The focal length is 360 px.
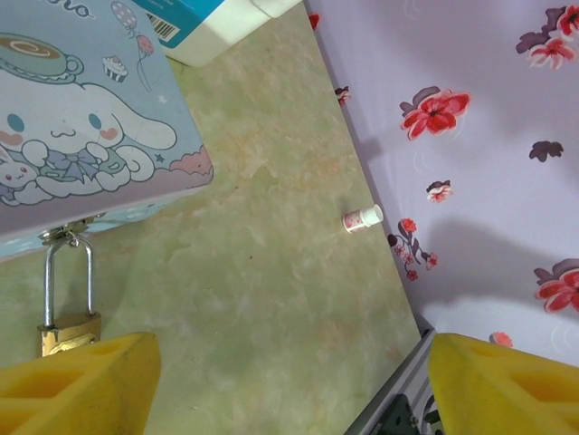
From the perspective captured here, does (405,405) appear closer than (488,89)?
Yes

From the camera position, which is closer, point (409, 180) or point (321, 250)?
point (321, 250)

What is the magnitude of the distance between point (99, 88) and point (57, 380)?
0.527 feet

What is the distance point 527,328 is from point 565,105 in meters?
0.353

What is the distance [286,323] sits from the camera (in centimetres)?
34.9

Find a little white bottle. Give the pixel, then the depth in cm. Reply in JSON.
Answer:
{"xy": [362, 218], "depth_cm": 49.3}

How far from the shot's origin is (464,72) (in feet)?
1.953

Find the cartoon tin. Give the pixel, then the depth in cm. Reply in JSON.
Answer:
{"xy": [81, 118], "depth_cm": 17.3}

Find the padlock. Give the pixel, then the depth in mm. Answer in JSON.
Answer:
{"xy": [68, 331], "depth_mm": 185}

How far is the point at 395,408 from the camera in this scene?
1.388 ft

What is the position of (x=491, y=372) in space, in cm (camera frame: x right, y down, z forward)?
(4.0, 3.0, 6.9)

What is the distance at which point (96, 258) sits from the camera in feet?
0.753

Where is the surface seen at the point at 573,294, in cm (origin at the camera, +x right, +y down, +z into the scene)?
(43.5, 11.8, 53.9)

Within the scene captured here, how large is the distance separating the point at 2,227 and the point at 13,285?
0.257 ft

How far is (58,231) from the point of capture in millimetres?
171

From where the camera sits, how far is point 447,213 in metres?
0.631

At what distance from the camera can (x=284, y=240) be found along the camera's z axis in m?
0.392

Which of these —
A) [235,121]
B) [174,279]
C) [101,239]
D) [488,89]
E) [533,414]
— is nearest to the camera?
[533,414]

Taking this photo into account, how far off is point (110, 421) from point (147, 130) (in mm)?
164

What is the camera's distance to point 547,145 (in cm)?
54.1
